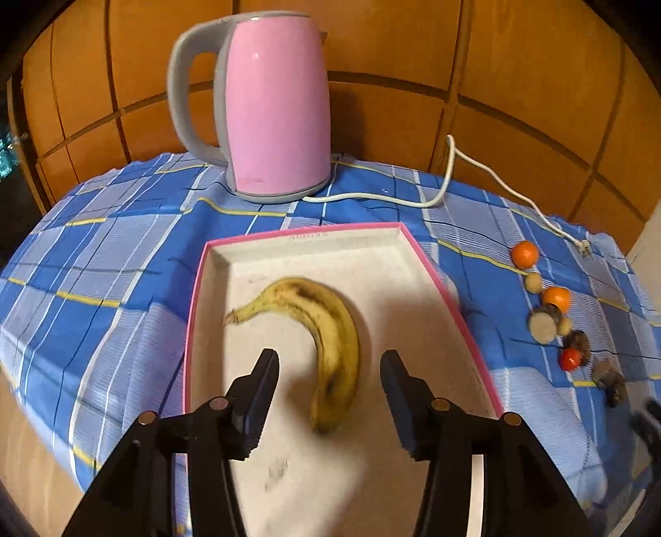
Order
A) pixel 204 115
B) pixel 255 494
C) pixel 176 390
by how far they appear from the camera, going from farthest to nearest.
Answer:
pixel 204 115 > pixel 176 390 > pixel 255 494

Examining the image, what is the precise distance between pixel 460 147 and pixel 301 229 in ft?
1.20

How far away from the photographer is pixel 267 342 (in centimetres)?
18.0

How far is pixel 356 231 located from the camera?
0.23m

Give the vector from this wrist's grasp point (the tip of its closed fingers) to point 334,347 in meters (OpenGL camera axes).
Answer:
(0.004, -0.002, -0.022)

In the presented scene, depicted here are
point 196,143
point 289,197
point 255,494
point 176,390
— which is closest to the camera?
point 255,494

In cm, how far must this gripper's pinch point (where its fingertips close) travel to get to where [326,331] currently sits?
3.1

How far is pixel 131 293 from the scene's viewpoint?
206 millimetres

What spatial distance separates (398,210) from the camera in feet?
0.97

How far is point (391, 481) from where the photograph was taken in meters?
0.12

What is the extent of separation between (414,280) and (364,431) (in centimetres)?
13.9

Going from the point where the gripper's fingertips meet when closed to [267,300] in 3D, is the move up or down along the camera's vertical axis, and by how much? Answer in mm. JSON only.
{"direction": "up", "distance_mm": 25}

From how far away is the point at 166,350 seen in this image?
0.15 m

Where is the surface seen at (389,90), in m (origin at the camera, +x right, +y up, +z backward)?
(0.102, 0.329, -0.320)

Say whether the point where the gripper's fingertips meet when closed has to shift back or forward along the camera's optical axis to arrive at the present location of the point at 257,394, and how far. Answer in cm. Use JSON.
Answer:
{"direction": "back", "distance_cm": 5.1}

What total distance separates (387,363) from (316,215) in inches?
8.55

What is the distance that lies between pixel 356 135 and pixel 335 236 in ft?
0.93

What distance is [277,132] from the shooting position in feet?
0.77

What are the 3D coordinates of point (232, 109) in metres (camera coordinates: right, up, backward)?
(-0.103, 0.191, -0.208)

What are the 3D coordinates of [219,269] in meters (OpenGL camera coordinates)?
(-0.100, 0.017, -0.218)

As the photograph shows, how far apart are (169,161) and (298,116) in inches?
15.10

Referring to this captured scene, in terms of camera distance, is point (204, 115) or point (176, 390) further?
point (204, 115)

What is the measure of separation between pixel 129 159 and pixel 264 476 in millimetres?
776

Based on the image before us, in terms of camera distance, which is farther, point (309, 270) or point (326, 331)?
point (309, 270)

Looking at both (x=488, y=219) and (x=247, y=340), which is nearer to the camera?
(x=247, y=340)

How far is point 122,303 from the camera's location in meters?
0.20

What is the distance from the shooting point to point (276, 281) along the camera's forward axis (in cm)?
19.8
